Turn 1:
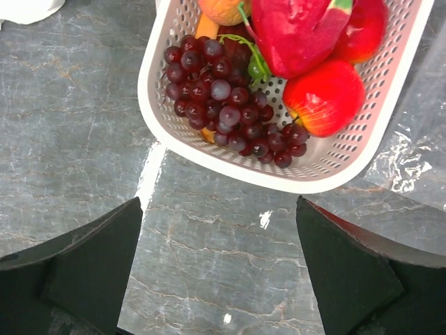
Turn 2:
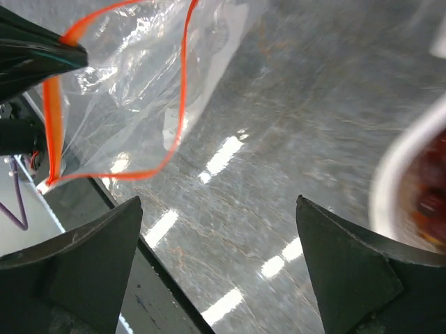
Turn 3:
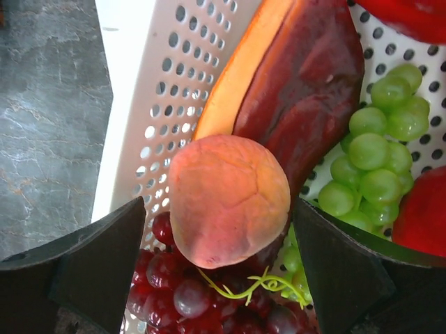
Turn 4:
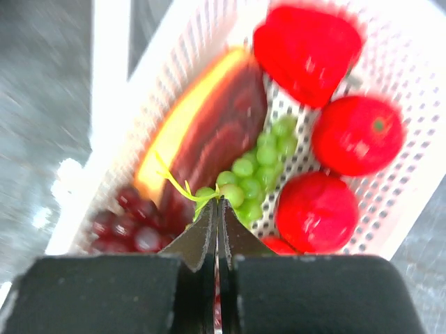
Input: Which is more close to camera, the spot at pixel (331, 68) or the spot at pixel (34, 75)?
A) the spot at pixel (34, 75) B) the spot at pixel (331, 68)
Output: B) the spot at pixel (331, 68)
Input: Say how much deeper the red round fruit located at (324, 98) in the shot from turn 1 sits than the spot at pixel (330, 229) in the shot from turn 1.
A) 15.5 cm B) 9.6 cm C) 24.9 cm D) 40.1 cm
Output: A) 15.5 cm
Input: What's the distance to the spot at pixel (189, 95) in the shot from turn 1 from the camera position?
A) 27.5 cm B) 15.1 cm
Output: A) 27.5 cm
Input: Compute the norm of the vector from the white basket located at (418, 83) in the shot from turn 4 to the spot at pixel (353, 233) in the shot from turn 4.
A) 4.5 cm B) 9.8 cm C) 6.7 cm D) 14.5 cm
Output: D) 14.5 cm
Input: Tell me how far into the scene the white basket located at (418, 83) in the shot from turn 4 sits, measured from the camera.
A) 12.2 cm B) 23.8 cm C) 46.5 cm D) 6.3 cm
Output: B) 23.8 cm
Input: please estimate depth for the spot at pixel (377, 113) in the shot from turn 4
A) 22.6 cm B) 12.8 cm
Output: A) 22.6 cm
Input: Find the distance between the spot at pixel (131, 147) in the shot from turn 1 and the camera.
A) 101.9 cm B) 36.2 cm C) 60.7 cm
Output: B) 36.2 cm
